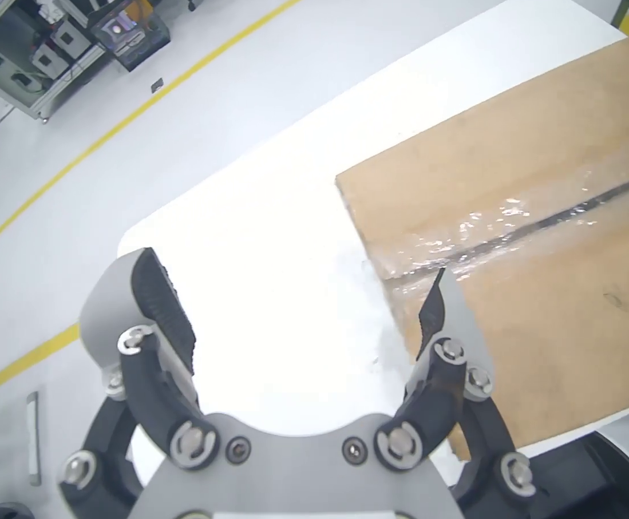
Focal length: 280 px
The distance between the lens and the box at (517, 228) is 196 mm.
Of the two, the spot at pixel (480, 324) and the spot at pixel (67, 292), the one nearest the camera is the spot at pixel (480, 324).
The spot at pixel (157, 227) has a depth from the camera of 565 mm.
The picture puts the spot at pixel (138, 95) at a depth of 2021 mm.
